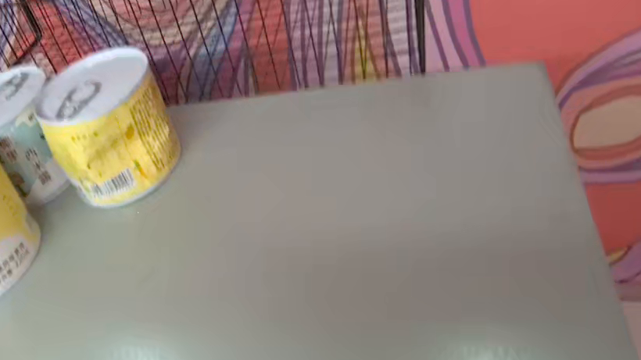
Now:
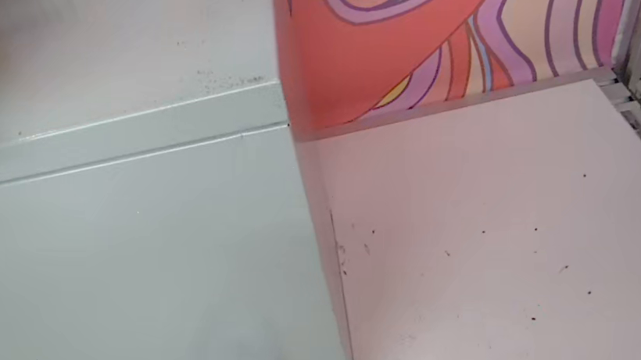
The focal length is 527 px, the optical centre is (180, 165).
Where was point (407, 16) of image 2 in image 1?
[639, 185]
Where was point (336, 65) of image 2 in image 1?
hidden
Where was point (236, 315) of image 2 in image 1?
out of view
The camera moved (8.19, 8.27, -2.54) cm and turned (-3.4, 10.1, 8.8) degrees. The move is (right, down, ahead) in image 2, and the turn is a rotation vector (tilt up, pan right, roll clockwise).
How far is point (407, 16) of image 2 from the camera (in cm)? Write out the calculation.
In image 1: (639, 185)
Lens distortion: small, but non-square pixels can throw off triangulation
Depth by eye ≈ 59.0 cm
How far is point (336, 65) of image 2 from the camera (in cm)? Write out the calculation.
In image 1: hidden, so can't triangulate
Depth by eye ≈ 63.5 cm
